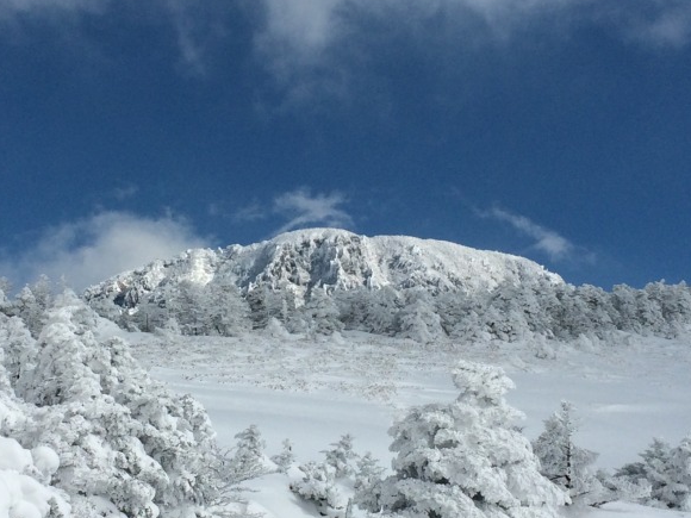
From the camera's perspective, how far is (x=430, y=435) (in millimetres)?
17650

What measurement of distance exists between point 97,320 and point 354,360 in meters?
22.3

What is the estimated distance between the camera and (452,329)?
6840 cm

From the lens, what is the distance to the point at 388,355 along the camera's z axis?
5542 centimetres

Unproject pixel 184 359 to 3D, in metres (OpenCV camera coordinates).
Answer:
(-10.67, 6.56, 49.42)

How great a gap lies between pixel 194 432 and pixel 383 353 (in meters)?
38.8

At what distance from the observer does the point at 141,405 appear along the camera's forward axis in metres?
15.4

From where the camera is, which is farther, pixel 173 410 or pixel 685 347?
pixel 685 347

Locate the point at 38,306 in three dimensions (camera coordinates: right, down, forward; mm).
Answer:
(-23838, 3718, 57352)

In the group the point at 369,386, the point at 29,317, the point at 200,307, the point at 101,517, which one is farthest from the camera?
the point at 200,307

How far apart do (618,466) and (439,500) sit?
1667cm

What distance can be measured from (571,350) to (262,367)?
83.8 ft

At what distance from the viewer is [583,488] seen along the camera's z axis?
25.1m

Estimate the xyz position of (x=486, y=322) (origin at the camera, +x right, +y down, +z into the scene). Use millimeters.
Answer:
(12490, 5575, 68746)

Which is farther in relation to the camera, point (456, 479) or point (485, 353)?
point (485, 353)

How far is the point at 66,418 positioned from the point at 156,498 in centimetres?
270

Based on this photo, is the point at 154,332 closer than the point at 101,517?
No

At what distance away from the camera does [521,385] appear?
4552cm

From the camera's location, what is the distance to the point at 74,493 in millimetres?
12510

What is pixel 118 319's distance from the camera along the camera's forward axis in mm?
69336

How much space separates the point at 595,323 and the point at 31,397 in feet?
211

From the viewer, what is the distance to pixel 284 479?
2384 cm

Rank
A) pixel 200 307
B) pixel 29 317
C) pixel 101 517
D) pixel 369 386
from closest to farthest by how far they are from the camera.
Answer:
pixel 101 517 → pixel 369 386 → pixel 29 317 → pixel 200 307
